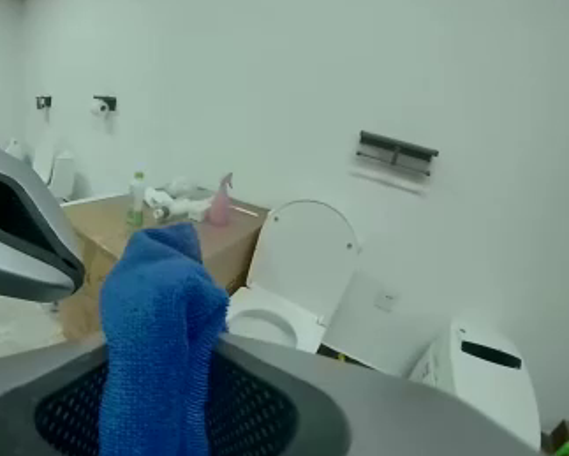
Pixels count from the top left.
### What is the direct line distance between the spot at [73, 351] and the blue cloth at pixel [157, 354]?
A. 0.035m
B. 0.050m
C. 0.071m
A

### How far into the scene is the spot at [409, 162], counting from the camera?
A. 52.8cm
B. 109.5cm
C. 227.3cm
B

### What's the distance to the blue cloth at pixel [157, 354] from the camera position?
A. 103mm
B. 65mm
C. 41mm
B

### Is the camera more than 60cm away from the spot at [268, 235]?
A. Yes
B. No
A

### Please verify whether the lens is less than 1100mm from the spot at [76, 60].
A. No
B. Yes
A

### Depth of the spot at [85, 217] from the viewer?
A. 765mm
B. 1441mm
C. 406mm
A

